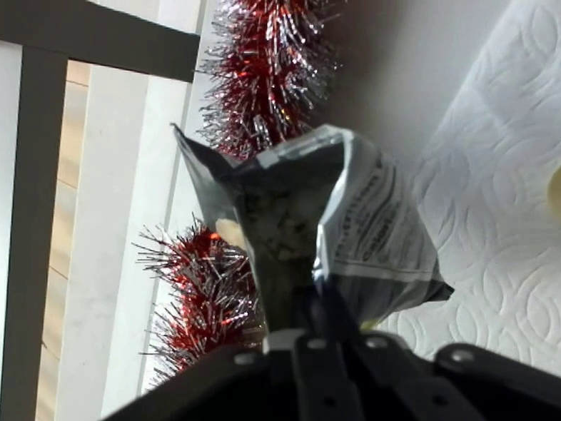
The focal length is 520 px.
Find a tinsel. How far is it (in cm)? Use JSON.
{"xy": [270, 65], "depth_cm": 31.9}
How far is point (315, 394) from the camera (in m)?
0.100
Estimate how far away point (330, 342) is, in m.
0.129
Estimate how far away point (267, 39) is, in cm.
31.8
